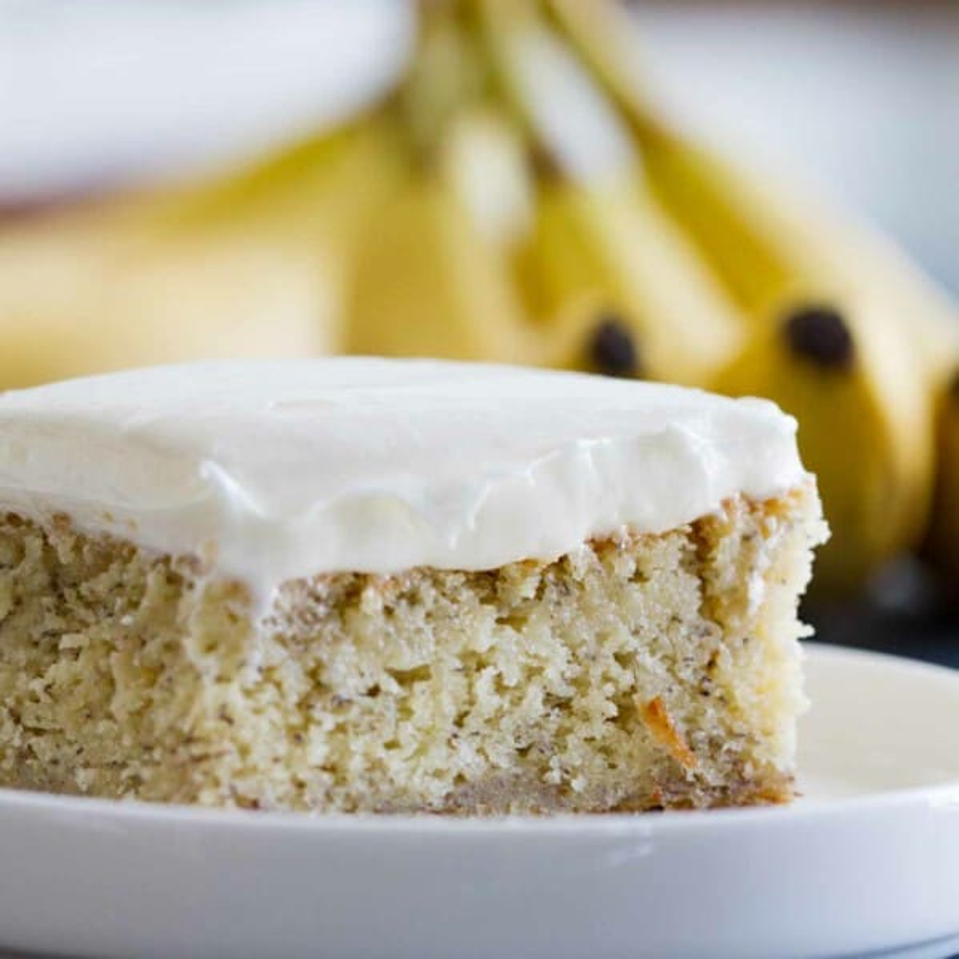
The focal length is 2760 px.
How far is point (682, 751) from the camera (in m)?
0.40
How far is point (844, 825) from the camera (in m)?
0.35
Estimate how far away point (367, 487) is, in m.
0.37
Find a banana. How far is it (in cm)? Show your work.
Position in the image: (807, 383)
Endpoints: (676, 140), (913, 543)
Apparent size = √((913 − 676)² + (543 − 140)²) = 468 px
Actual size ≈ 9.5 cm
Depth = focal length × actual size / apparent size = 2760 × 9.5 / 468 = 56.0 cm
